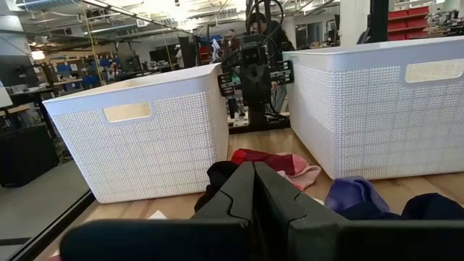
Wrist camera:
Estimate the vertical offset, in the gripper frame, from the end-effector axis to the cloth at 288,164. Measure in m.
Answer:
Down by 0.154 meters.
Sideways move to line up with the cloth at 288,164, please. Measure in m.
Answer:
Right by 0.094 meters.
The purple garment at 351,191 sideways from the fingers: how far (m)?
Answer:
Right by 0.155 meters.
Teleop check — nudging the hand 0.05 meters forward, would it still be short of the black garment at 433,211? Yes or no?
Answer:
Yes.
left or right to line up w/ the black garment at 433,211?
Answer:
Right.
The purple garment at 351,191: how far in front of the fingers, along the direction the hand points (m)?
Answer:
Roughly 0.182 meters.
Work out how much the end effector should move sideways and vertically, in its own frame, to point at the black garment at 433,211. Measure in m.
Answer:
Right by 0.205 meters, down by 0.110 meters.
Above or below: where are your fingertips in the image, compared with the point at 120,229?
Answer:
Above.
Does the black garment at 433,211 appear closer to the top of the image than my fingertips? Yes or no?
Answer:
No.
